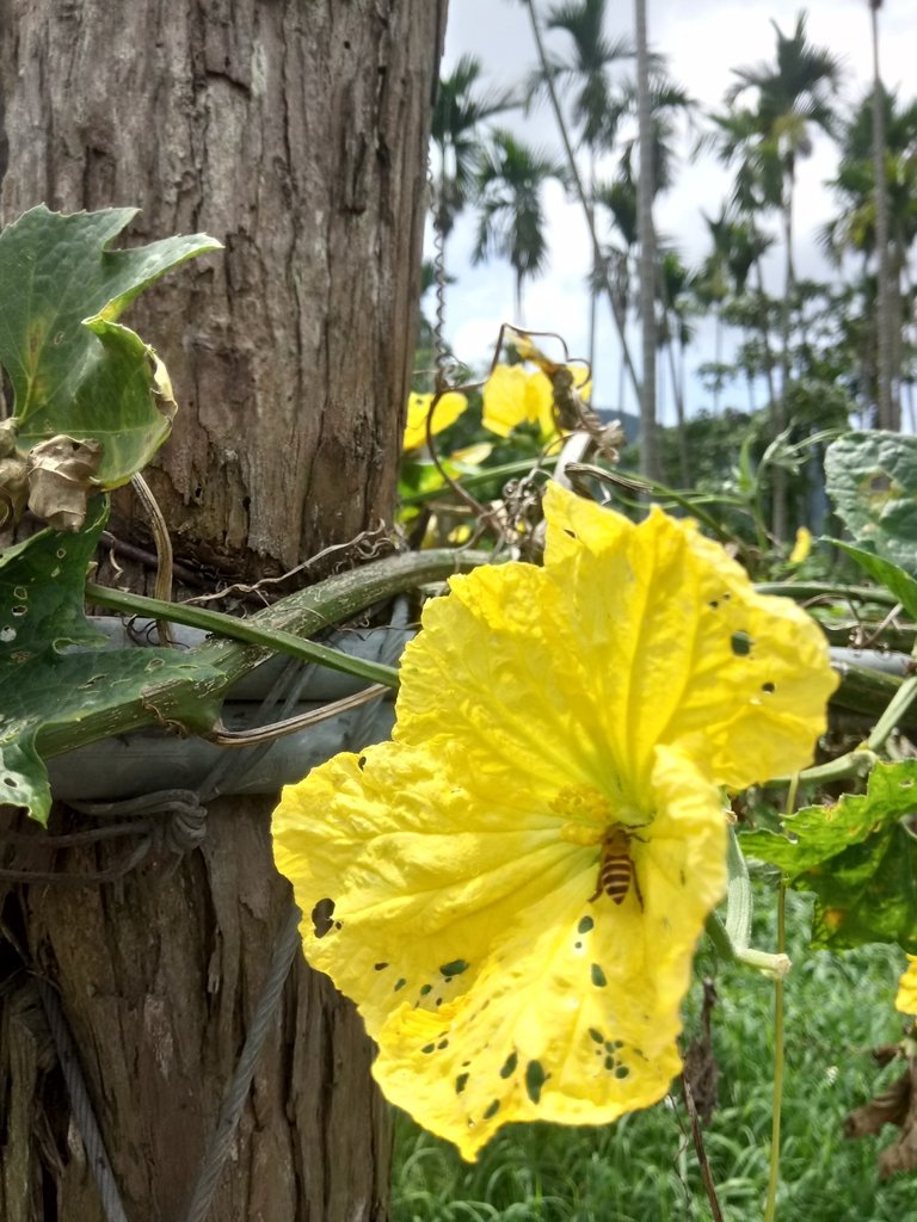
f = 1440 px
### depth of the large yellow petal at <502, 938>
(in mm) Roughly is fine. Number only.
219

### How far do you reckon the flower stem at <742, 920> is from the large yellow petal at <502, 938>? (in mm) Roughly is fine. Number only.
37

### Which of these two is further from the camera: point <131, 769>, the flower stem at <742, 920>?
point <131, 769>

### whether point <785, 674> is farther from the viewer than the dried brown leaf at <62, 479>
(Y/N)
N

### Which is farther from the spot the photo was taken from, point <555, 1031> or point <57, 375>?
point <57, 375>

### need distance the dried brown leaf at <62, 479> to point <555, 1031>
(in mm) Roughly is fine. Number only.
120

